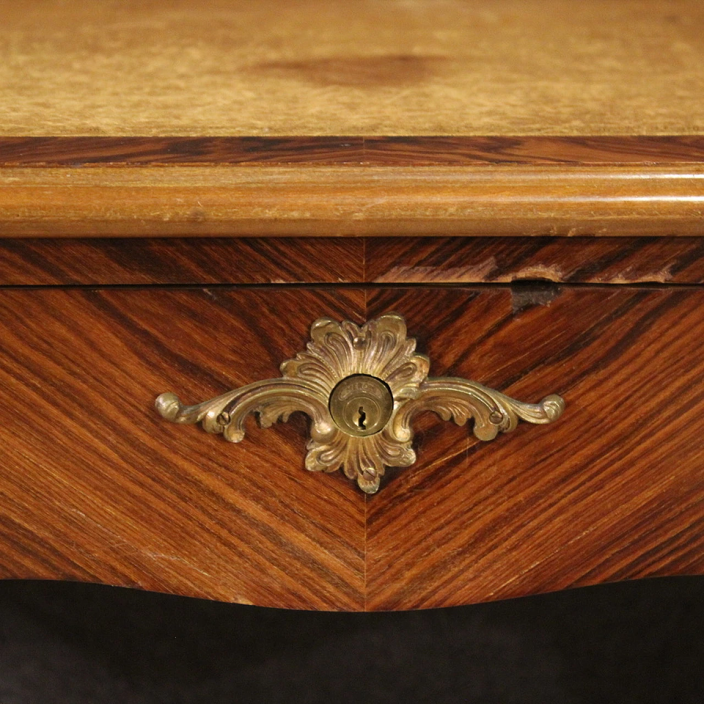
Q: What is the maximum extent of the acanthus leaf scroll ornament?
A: close to 12.5 cm
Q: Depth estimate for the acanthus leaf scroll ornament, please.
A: Approximately 42.0 cm.
